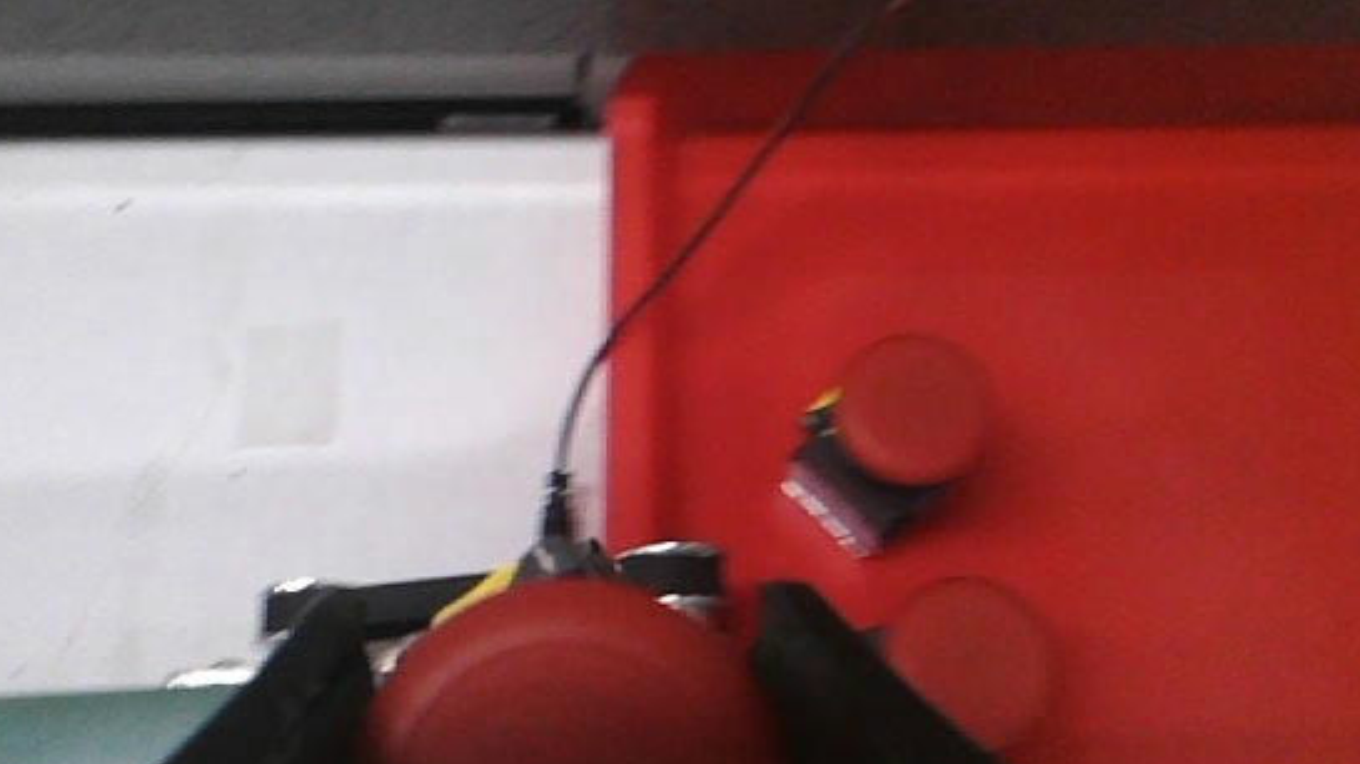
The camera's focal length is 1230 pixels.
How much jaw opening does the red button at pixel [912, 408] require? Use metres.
0.034 metres, roughly.
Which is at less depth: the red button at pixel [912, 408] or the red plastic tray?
The red button sits closer.
